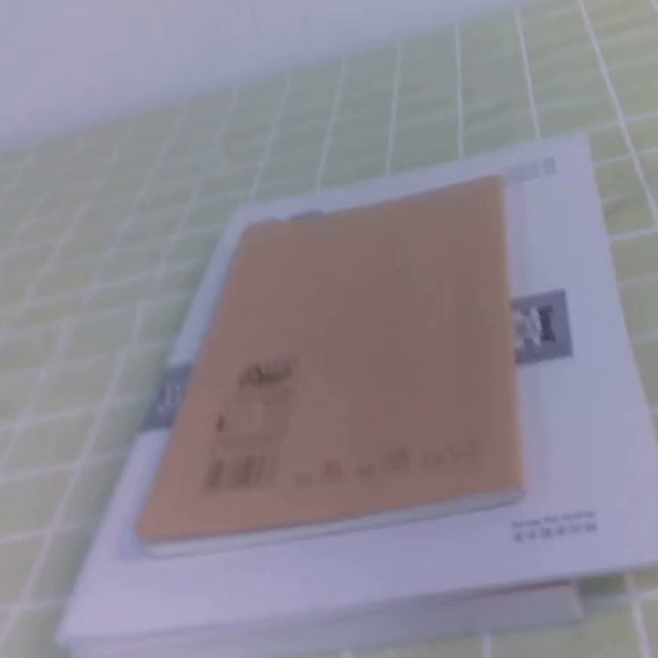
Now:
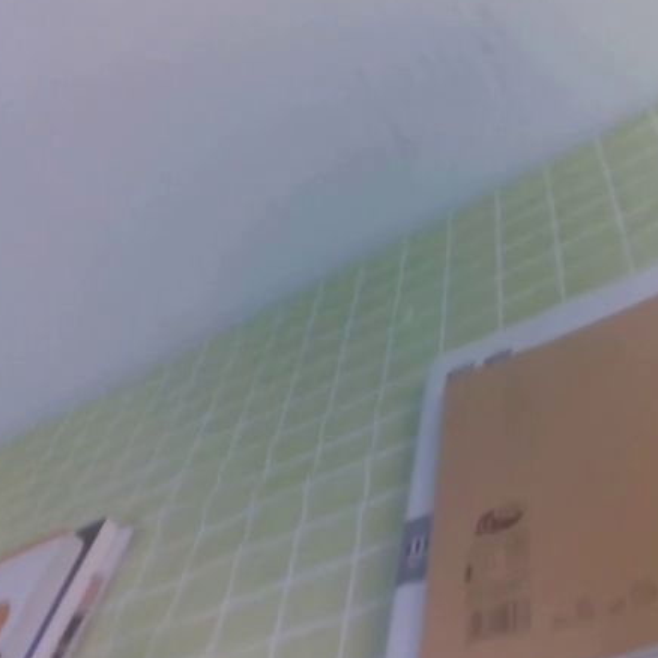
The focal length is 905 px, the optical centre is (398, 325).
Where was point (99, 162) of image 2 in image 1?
out of view
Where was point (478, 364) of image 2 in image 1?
[283, 218]
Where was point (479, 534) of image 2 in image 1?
[242, 385]
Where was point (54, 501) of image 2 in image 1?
out of view
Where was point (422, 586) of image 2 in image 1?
[167, 432]
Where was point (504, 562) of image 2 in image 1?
[260, 416]
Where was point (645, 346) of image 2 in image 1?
[455, 227]
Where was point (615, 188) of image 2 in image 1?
[462, 79]
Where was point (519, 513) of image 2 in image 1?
[288, 370]
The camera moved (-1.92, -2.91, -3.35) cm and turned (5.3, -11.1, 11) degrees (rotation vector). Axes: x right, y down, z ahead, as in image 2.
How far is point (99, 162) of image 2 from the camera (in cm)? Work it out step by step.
Same point in image 1: out of view, so can't triangulate
Estimated depth ~ 78.2 cm
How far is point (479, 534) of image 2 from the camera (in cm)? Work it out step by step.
Same point in image 1: (242, 385)
Lens distortion: small
Without the rotation = (242, 385) rotated by (-5.3, 11.1, -11) degrees = (439, 480)
Disparity in y = 480 - 534 = -54 px
Pixels from centre = 480 - 325 = 155 px
Depth = (focal length * move down - pixels from centre * move ahead) / disparity = (905 * (-2.91) - 155 * (-3.35)) / (-54) = (-2633.55 - (-519.25)) / (-54) = -2114.3 / (-54) = 39.2 cm
